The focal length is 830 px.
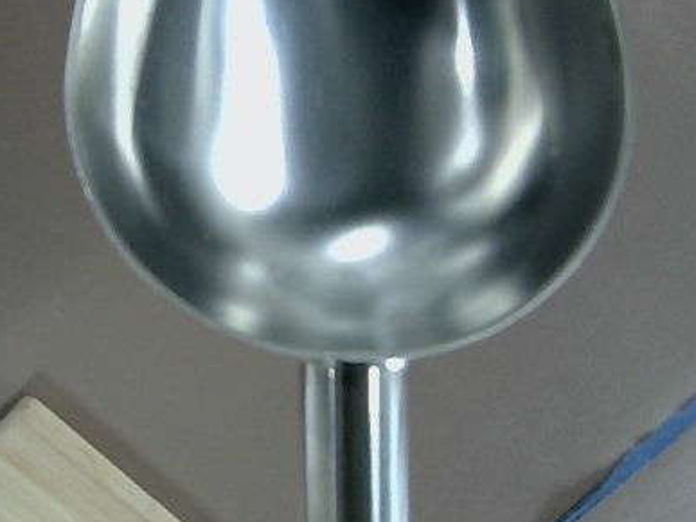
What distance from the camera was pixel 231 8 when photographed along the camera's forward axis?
5.06 inches

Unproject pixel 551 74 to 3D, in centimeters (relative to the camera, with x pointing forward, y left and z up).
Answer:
(14.1, -3.4, 3.1)

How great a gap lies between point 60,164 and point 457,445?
0.649 feet

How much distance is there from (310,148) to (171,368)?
0.221m

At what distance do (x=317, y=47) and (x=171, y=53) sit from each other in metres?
0.023

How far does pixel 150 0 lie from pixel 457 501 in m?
0.281

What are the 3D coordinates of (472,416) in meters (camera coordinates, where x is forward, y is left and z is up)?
(0.354, -0.051, -0.065)

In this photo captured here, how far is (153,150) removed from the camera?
0.130 metres

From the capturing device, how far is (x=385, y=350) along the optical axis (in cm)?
12.3

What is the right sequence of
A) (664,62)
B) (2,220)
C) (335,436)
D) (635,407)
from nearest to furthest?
(335,436)
(2,220)
(664,62)
(635,407)

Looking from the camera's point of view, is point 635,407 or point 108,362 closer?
point 108,362

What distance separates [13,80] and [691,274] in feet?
0.929

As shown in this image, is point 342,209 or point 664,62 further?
point 664,62

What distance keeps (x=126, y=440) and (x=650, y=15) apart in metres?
0.268

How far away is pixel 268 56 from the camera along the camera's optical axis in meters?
0.127

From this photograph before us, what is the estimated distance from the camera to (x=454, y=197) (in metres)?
0.131

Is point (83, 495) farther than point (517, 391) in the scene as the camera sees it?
No

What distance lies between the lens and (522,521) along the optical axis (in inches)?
14.42

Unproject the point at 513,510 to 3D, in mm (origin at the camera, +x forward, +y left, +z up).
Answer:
(365, -70, -106)

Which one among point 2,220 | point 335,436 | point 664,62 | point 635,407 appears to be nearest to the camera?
point 335,436

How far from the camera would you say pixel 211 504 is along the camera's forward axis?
34.2 centimetres

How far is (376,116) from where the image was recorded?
128 millimetres

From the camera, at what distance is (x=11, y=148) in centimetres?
30.4
